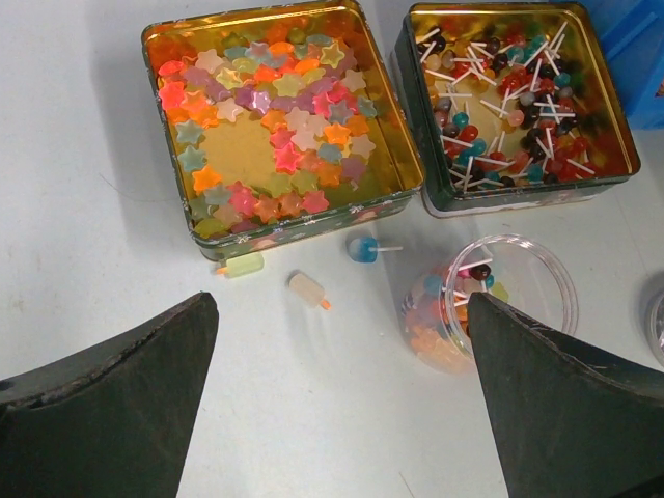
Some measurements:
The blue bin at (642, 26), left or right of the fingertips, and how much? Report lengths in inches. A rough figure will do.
9 inches right
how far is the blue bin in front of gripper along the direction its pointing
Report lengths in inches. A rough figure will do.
11 inches
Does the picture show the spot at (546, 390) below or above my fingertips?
below
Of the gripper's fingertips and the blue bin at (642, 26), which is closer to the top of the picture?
the blue bin at (642, 26)
